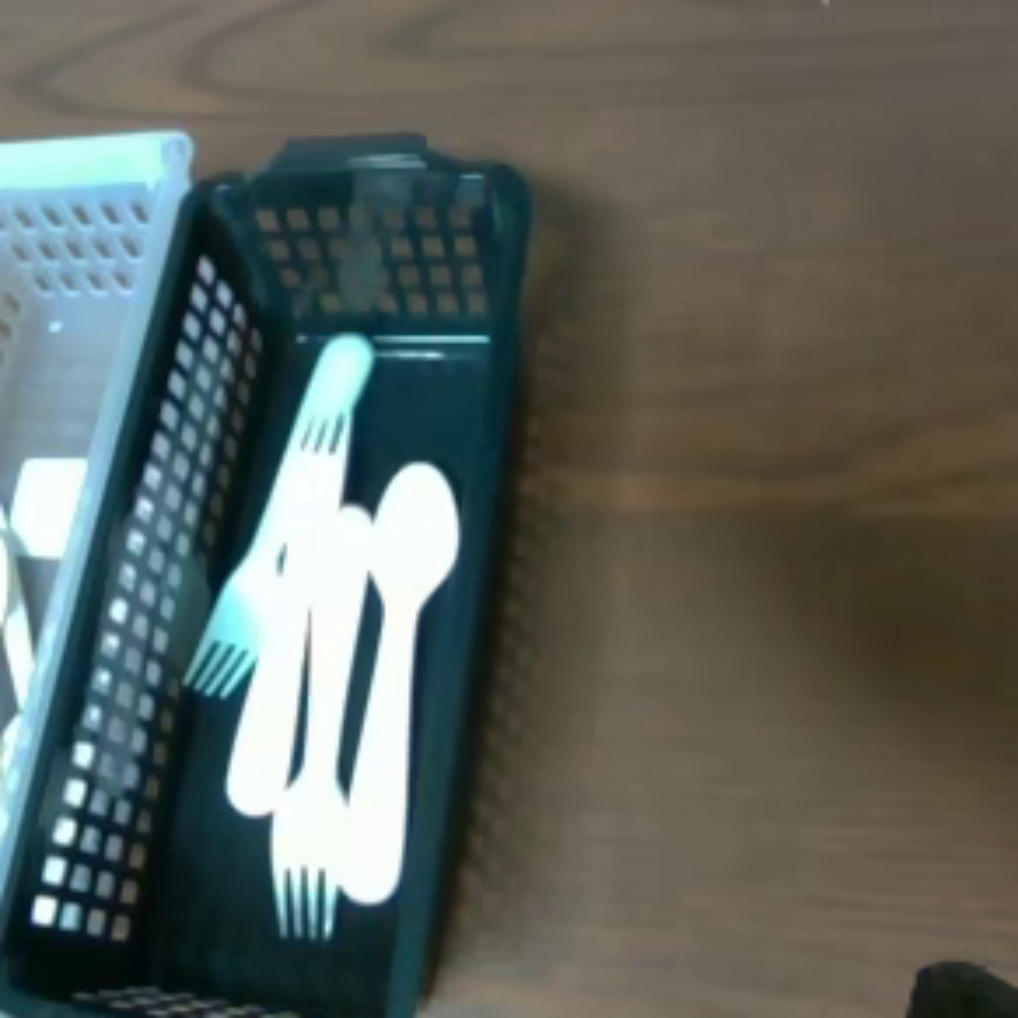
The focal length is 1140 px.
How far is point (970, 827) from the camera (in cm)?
34.8
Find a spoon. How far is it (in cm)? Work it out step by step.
Location: (414, 533)
Edges: (353, 896), (428, 465)
Size in pixels = √((428 − 353)² + (896 − 465)²) = 437 px
Real size ≈ 15.7 cm
Depth = focal length × real size / size in pixels = 1140 × 15.7 / 437 = 41.0 cm
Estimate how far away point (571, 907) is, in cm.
37.0
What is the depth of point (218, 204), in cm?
40.9
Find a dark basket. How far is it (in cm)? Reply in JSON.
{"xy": [358, 239], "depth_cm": 41.6}
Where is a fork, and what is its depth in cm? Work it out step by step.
Location: (313, 470)
Edges: (217, 693), (366, 342)
Size in pixels = √((366 − 217)² + (693 − 342)²) = 381 px
Real size ≈ 15.3 cm
Depth = focal length × real size / size in pixels = 1140 × 15.3 / 381 = 45.8 cm
